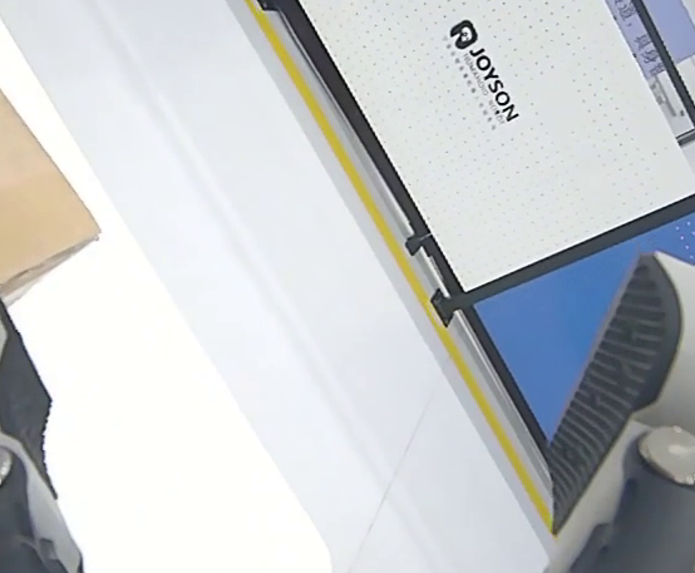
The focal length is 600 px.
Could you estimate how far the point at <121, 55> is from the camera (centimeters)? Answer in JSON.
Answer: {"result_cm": 157.2}
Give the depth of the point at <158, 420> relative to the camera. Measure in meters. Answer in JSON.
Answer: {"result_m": 0.483}
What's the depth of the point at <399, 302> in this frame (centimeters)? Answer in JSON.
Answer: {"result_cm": 231.2}
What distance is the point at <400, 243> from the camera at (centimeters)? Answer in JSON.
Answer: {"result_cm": 252.5}
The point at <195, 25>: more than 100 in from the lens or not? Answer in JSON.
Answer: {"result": false}
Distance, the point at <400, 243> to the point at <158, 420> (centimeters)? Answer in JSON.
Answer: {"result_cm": 208.6}
